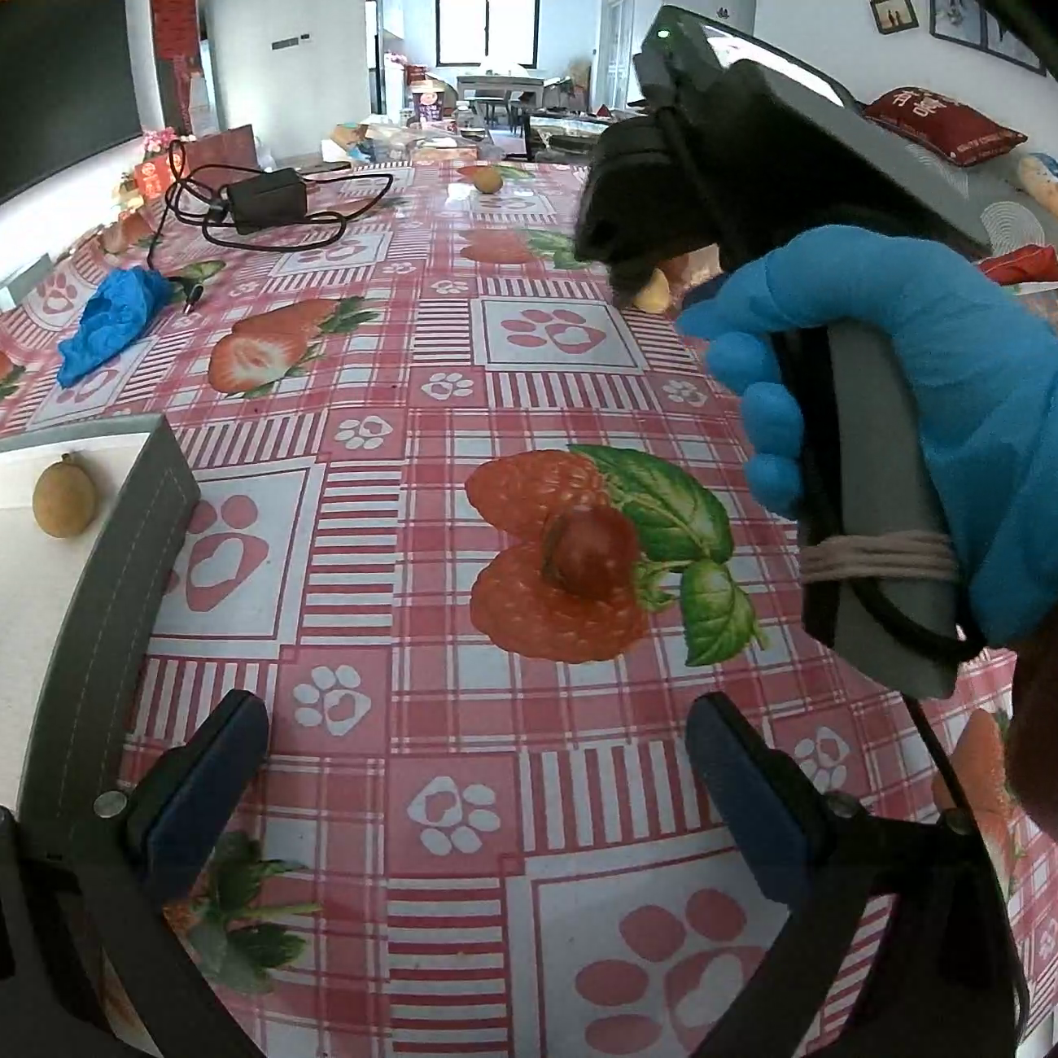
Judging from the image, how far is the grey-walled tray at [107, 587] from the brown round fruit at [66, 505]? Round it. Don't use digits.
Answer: Six centimetres
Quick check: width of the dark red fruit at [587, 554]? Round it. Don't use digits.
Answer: Three centimetres
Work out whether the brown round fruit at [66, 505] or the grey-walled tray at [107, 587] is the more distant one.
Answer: The brown round fruit
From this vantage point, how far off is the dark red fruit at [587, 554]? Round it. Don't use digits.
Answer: Thirteen centimetres
